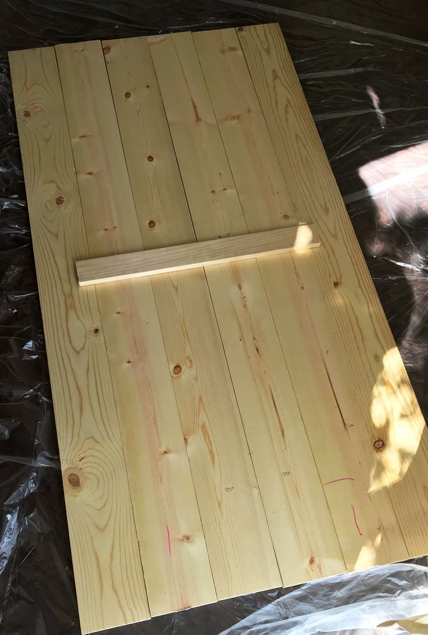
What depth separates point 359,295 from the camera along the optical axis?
2463mm

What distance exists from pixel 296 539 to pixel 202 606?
15.3 inches

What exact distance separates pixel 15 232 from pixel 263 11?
177cm

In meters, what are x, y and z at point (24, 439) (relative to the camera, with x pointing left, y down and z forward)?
(0.68, 0.44, 2.22)

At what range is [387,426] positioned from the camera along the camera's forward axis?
2.24 meters

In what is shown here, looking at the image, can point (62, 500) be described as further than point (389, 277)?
No

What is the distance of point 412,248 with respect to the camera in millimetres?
2697

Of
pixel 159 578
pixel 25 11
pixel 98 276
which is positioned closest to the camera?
pixel 159 578

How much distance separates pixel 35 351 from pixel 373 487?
134 centimetres

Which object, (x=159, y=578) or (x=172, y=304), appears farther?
(x=172, y=304)

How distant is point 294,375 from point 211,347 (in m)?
0.32

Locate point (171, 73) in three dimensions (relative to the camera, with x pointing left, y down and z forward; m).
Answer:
(0.19, -1.13, 2.86)

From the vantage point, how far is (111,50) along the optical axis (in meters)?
2.90

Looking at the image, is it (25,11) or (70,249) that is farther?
(25,11)

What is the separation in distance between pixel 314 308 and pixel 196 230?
0.57 metres

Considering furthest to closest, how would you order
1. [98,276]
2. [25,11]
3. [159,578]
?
[25,11] > [98,276] > [159,578]

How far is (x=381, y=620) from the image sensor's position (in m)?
2.08

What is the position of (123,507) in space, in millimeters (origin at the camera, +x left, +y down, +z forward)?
(297, 626, 2037)

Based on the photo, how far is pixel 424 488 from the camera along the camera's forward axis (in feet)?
7.09

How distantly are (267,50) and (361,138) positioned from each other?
2.05 feet

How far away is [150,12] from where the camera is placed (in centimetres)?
318

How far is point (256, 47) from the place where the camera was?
2996 mm

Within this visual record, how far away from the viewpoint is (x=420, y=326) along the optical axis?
2.54m
